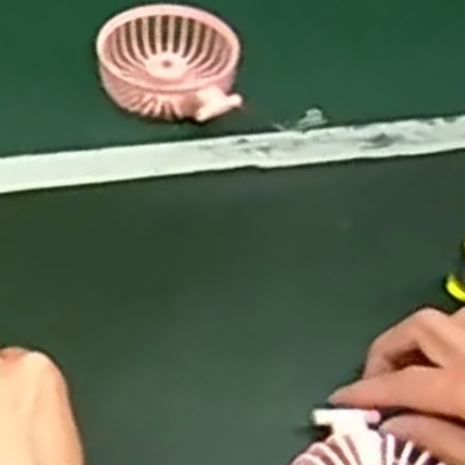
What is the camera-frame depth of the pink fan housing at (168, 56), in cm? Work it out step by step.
Opposite edges: (96, 57), (240, 57)
Physical size parallel to the image plane ≈ 9.5 cm
Size in the image = 240 − 96 = 144 px
Focal length ≈ 1090 px
Depth = focal length × physical size / size in the image = 1090 × 9.5 / 144 = 71.9 cm
